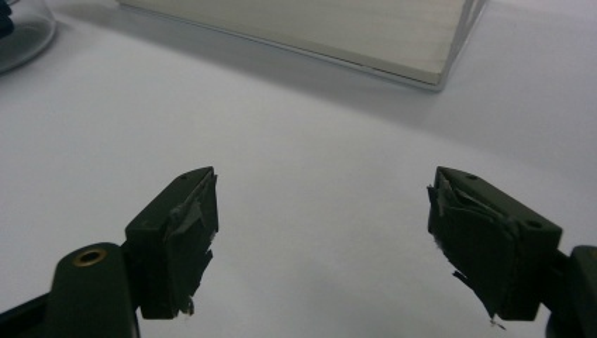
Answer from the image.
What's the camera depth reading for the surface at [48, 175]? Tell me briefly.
I'd say 21.9 centimetres.

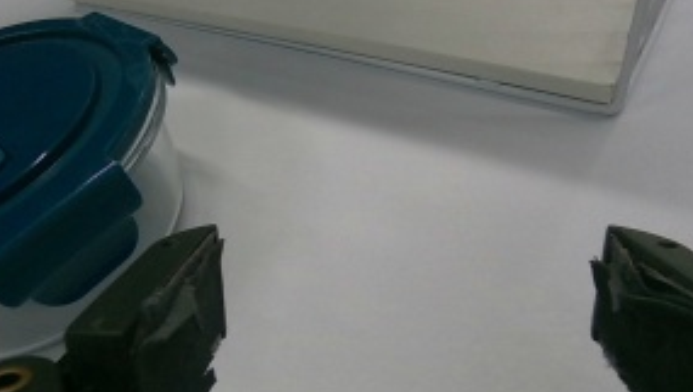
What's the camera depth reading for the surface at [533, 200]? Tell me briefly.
I'd say 20.4 centimetres.

